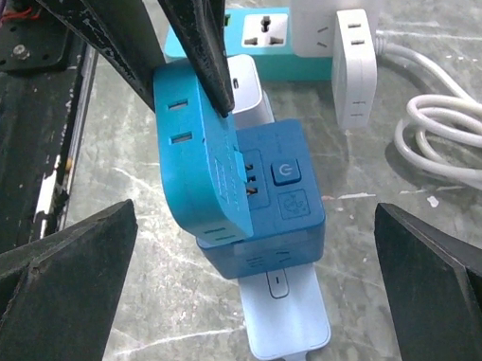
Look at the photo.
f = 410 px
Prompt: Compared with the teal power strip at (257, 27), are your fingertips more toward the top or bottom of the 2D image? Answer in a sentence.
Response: The fingertips are closer to the bottom edge than the teal power strip at (257, 27).

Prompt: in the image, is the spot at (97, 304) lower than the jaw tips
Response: Yes.

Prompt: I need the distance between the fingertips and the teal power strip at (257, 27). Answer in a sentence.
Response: The teal power strip at (257, 27) is 20.8 cm away.

